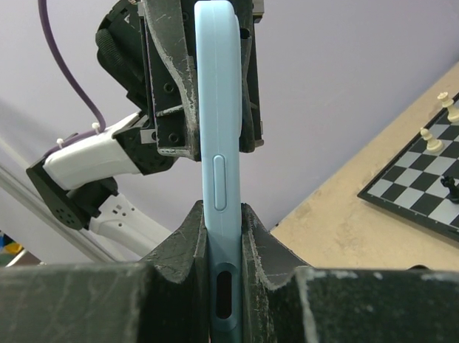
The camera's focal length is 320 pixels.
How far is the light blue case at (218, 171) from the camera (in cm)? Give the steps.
Real span ≈ 1.1 cm
Edge pixels: (203, 172), (239, 170)
Span in pixels = √((239 − 203)² + (172 − 170)²) = 36 px
Depth = focal length × real span ÷ span in pixels = 320 × 1.1 ÷ 36 = 9.8 cm
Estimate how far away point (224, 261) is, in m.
0.101
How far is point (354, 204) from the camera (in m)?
0.624
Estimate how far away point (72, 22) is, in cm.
69.9
